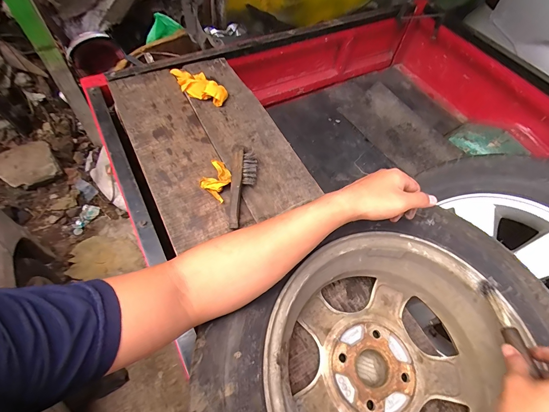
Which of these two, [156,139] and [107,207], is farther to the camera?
[107,207]

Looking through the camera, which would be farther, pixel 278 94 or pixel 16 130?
pixel 16 130

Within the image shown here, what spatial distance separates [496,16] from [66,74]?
1.95 m

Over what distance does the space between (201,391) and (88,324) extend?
0.15 meters

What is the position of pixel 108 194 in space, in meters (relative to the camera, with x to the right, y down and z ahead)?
(-0.806, -0.057, 1.386)

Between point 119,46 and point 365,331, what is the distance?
58.48 inches

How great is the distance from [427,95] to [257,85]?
0.80m

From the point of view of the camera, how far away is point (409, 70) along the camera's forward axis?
144.5cm

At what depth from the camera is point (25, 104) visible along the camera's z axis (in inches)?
55.01

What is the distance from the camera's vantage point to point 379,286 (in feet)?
1.70

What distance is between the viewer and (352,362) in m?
0.45

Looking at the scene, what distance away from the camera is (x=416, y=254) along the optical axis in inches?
17.29

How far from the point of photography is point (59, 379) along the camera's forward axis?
0.22m

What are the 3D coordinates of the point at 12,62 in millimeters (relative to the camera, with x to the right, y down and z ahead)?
(-1185, -647, 1291)

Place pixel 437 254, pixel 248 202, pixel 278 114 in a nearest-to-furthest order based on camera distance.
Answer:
pixel 437 254
pixel 248 202
pixel 278 114

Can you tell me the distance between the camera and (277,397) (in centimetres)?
32.6

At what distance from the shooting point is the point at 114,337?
10.07 inches

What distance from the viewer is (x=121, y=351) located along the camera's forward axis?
10.06 inches

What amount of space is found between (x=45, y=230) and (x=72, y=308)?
1487mm

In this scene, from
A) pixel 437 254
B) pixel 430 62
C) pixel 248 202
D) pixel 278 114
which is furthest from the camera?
pixel 430 62

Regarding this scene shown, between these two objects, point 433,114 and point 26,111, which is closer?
point 433,114

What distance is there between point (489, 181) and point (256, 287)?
561 millimetres

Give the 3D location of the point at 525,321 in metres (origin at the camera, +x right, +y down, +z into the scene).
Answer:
(0.343, 0.157, 0.390)
